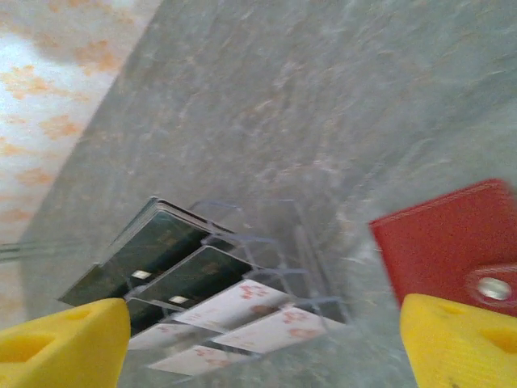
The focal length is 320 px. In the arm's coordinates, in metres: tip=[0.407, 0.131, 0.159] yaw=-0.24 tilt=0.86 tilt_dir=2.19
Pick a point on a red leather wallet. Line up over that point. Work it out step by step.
Red leather wallet: at (449, 246)
Spot straight below the gripper: (404, 260)
Error right in the image ~ 0.024 m
Error up in the image ~ 0.010 m
Image right, in the arm's axes = (cos(yaw), sin(yaw)) = (cos(-0.24), sin(-0.24)) = (0.971, -0.238)
Image up, in the arm's axes = (-sin(yaw), cos(yaw)) = (0.238, 0.971)
Move = error right * image right + error up * image up = 0.024 * (0.971, -0.238) + 0.010 * (0.238, 0.971) = (0.026, 0.004) m
New position = tip + move = (0.407, 0.131) + (0.026, 0.004) = (0.433, 0.135) m
Distance to move = sqrt(0.026**2 + 0.004**2) = 0.026 m
Lined up to begin with (within 0.02 m)? 0.026 >= 0.02, so no
